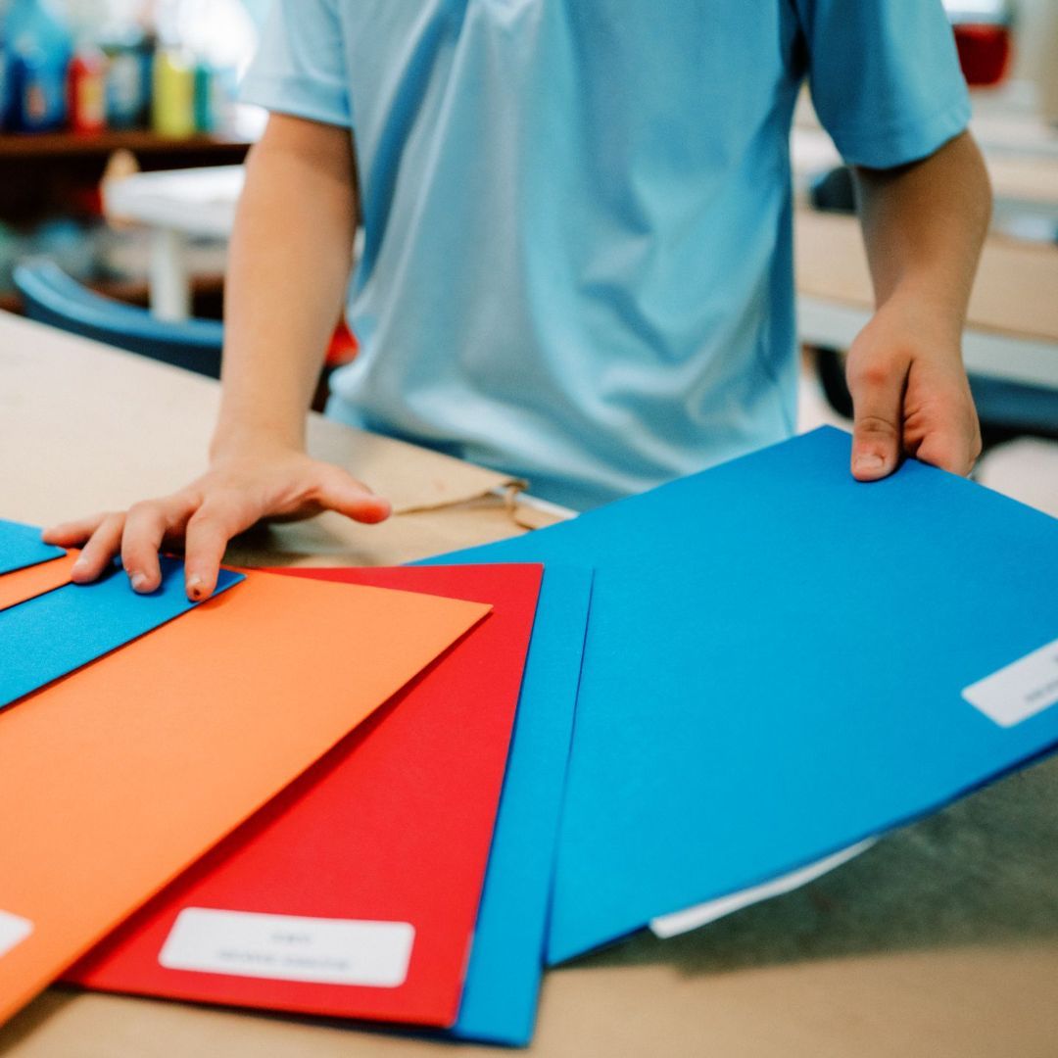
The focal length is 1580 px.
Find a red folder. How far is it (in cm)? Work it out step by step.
Pixel: (356, 847)
Endpoints: (225, 1003), (540, 568)
Size in pixels = sqrt((540 - 225)^2 + (1003 - 568)^2) = 537 px
Real size ≈ 18.1 cm
Distance from the camera = focal length * real size / size in pixels = 1580 * 18.1 / 537 = 53.3 cm
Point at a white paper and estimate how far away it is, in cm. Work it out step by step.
Pixel: (289, 948)
Endpoints: (167, 939), (409, 954)
Size in pixels = sqrt((409 - 167)^2 + (954 - 939)^2) = 242 px
Real size ≈ 7.8 cm
Distance from the camera = focal length * real size / size in pixels = 1580 * 7.8 / 242 = 50.9 cm
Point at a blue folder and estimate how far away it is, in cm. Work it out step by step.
Pixel: (528, 823)
Endpoints: (490, 1039), (570, 569)
Size in pixels = sqrt((570 - 490)^2 + (1039 - 569)^2) = 477 px
Real size ≈ 16.6 cm
Distance from the camera = focal length * real size / size in pixels = 1580 * 16.6 / 477 = 55.0 cm
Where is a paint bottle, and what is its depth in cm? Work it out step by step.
Pixel: (87, 90)
Endpoints: (87, 40), (87, 134)
Size in pixels = 134 - 40 = 94 px
Real size ≈ 15.3 cm
Distance from the camera = focal length * real size / size in pixels = 1580 * 15.3 / 94 = 257.2 cm
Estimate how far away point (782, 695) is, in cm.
58.9
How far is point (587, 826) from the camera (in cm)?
55.2
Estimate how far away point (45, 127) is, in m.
2.503
